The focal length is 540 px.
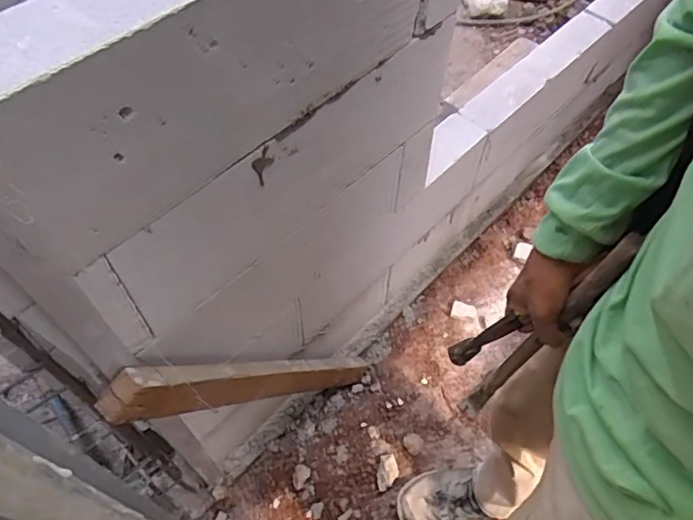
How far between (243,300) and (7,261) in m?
0.422

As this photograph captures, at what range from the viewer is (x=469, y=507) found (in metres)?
1.123

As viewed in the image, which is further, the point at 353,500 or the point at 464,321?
the point at 464,321

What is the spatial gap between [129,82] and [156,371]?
353 mm

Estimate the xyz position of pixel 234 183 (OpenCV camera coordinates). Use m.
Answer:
(-0.131, -0.090, 0.637)

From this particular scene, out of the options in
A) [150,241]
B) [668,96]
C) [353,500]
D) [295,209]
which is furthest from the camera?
[353,500]

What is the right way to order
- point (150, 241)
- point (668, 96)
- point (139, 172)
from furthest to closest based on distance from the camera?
point (150, 241) → point (139, 172) → point (668, 96)

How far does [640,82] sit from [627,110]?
24mm

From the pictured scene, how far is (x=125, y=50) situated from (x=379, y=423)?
3.512 feet

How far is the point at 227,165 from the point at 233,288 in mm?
235

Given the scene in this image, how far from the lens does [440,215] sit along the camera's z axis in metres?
1.323

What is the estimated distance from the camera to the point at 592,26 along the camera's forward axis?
1446 mm

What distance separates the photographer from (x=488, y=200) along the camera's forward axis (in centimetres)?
159.5

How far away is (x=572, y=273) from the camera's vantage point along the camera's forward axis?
1.780 feet

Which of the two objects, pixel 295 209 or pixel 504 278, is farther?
pixel 504 278

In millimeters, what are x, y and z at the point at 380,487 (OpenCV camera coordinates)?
(77, 508, 1215)

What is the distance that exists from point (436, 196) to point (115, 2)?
86.9 cm

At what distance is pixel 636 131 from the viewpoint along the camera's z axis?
0.445m

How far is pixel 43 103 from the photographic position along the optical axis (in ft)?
1.315

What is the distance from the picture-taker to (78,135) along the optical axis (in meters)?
0.444

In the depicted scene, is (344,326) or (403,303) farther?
(403,303)

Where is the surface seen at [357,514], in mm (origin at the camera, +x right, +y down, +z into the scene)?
(23, 556, 1187)

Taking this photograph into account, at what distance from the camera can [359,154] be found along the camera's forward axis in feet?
2.707
